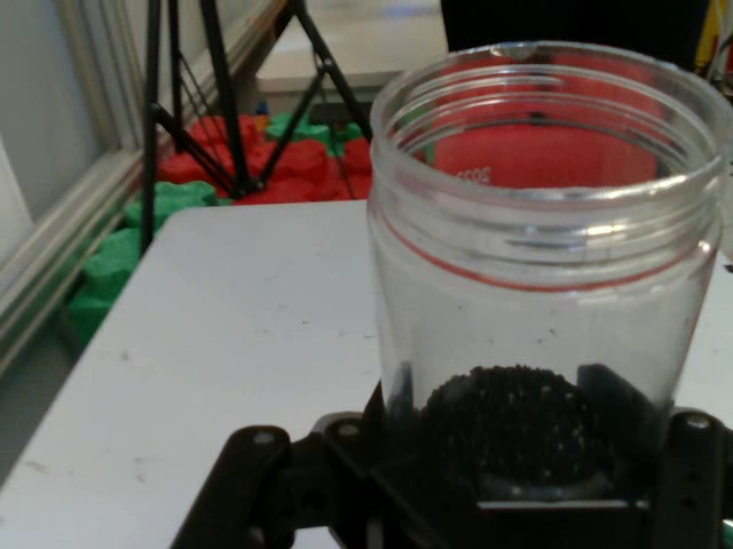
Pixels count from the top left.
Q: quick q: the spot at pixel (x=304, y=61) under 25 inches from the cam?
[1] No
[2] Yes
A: 1
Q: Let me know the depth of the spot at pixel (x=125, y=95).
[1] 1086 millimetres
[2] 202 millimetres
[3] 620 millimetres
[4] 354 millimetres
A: 1
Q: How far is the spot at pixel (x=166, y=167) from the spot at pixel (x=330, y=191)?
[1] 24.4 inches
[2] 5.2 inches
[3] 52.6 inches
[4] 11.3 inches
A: 4
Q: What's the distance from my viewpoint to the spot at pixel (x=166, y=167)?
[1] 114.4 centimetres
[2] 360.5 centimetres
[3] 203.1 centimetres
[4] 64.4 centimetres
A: 1
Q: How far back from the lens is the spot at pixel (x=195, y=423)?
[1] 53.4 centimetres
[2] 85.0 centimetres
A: 1
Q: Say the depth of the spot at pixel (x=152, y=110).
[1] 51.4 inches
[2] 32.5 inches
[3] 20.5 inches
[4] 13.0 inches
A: 2
